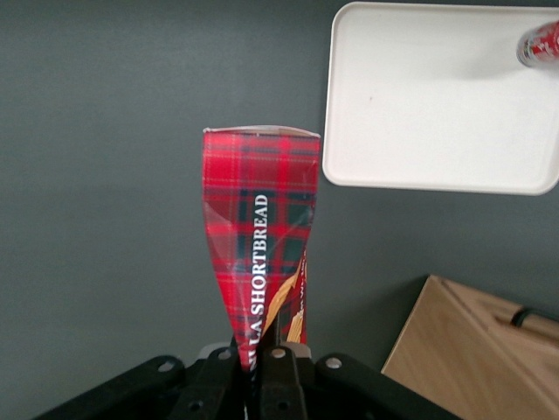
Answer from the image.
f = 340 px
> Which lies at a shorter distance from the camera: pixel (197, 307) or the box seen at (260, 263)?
the box seen at (260, 263)
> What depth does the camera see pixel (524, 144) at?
53.0 centimetres
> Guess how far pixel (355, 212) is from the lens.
57.2 centimetres
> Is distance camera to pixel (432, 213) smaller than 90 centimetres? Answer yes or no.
yes
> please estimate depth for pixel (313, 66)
51.0 centimetres
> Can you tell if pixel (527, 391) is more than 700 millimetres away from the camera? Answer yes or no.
no
